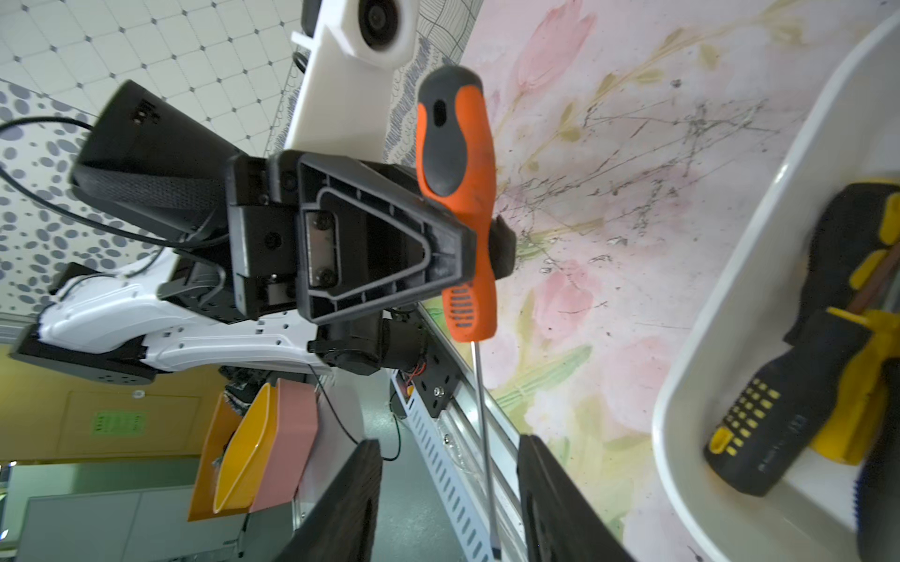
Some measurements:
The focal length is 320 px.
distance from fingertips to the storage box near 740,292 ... 0.166 m.
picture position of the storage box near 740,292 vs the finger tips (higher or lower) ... Higher.
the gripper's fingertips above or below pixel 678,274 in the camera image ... Below.
